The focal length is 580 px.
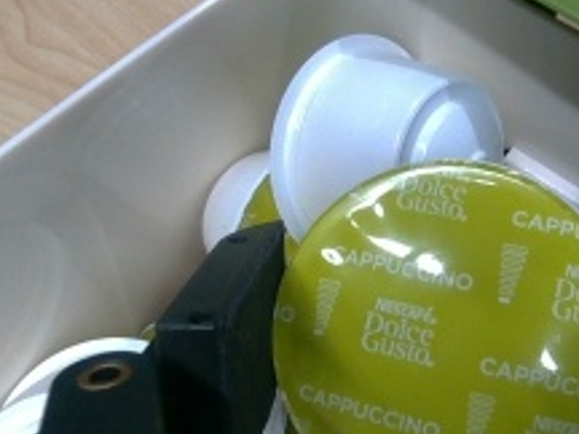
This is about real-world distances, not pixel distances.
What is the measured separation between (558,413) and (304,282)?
3.7cm

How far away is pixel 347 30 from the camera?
141mm

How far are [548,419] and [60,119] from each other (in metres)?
0.091

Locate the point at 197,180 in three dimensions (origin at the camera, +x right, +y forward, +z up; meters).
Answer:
(-0.021, 0.141, 0.008)

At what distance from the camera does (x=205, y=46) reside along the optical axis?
119 mm

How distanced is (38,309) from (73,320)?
0.034 ft

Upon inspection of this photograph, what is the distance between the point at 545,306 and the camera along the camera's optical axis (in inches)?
2.70

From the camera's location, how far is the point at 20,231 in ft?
0.376

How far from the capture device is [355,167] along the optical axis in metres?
0.110

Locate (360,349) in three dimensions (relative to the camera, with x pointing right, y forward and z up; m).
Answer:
(0.009, 0.075, -0.017)

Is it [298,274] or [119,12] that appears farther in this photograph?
[119,12]

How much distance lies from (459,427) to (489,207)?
28mm

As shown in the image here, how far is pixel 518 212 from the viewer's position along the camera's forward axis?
0.071 metres

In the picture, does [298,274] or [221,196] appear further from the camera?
[221,196]

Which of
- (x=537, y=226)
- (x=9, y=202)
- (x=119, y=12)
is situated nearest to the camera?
(x=537, y=226)

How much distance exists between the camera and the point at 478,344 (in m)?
0.070

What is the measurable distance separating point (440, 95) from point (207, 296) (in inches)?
2.36

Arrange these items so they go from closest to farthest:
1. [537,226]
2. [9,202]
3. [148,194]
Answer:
1. [537,226]
2. [9,202]
3. [148,194]

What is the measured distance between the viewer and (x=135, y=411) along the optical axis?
6.2 cm

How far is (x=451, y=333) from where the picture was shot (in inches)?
2.81

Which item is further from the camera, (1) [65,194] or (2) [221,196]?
(2) [221,196]

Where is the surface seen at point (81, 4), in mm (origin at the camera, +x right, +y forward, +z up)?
(-96, 298, 101)

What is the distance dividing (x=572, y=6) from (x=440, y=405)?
69mm
